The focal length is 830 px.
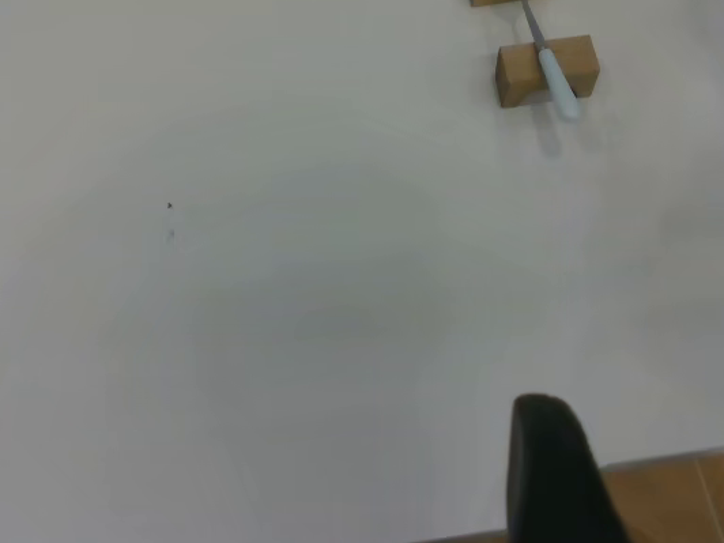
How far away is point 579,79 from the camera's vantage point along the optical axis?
0.55 m

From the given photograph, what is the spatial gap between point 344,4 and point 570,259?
0.26 metres

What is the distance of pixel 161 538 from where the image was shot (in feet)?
1.51

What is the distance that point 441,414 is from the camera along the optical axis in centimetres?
48.1

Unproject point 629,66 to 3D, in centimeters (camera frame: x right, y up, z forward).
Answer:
(18.6, 14.3, 58.2)

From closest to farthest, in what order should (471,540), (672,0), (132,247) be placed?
(471,540), (132,247), (672,0)

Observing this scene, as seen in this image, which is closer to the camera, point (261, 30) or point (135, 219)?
point (135, 219)

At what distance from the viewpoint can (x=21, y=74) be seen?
60.9 centimetres

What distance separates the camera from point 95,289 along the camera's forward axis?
1.737 feet

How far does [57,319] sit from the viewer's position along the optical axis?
52.2 centimetres

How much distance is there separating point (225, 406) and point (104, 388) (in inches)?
2.93

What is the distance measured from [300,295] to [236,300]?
0.04m

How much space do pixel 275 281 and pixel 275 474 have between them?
0.12 meters

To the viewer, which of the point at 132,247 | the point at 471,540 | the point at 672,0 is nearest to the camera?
the point at 471,540

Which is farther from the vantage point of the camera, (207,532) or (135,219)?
(135,219)

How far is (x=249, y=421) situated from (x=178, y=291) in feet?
0.32

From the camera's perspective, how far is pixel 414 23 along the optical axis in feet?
2.00

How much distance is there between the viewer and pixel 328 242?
0.53m

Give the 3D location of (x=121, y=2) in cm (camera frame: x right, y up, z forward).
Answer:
(-18.1, 20.4, 63.4)

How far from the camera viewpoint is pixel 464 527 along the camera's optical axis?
1.486 feet

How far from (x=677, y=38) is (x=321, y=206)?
0.918 feet

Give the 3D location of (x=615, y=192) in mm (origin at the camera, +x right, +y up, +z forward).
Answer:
(164, 51, 538)

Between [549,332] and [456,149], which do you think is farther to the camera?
[456,149]
